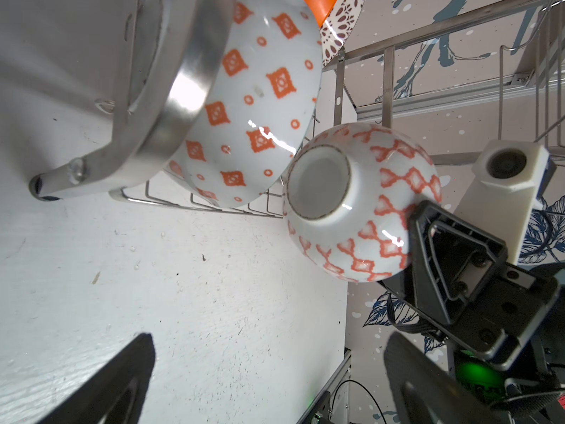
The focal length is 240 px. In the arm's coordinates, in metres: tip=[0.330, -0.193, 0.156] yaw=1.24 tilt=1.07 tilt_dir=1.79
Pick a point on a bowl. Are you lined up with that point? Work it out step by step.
Bowl: pixel (362, 175)
Where the gripper would land if it went straight down: (97, 284)
Error right in the picture ≈ 0.069 m
Error up in the picture ≈ 0.069 m
Picture right, in the arm's axes = (cos(yaw), sin(yaw)) = (cos(1.24), sin(1.24)) = (0.325, 0.946)
Picture up, in the arm's axes = (-sin(yaw), cos(yaw)) = (-0.946, 0.325)
Move = error right × picture right + error up × picture up = 0.069 × (0.325, 0.946) + 0.069 × (-0.946, 0.325) = (-0.043, 0.088) m
New position = tip + move = (0.330, -0.193) + (-0.043, 0.088) = (0.287, -0.105) m
Length of the move = √((-0.043)² + 0.088²) = 0.098 m
Lined up (within 0.02 m)? 0.098 ≥ 0.02, so no
